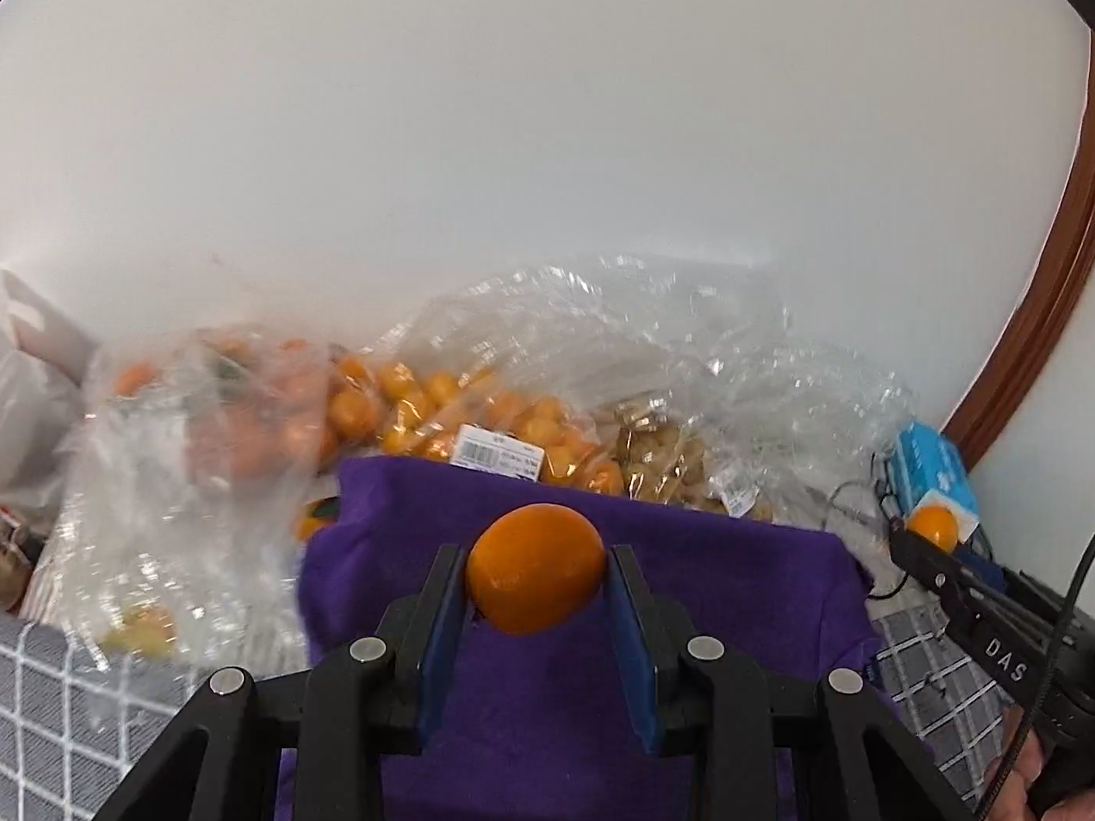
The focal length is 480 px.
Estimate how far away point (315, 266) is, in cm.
31.9
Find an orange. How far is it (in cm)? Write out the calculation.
Pixel: (535, 565)
Endpoints: (485, 617), (585, 518)
Span in pixels = √((585 − 485)² + (617 − 518)²) = 141 px
Real span ≈ 3.3 cm
Depth = focal length × real span / span in pixels = 480 × 3.3 / 141 = 11.2 cm
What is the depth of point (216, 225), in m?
0.283
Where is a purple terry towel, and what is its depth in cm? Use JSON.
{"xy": [535, 779], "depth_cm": 18.6}
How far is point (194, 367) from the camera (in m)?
0.226
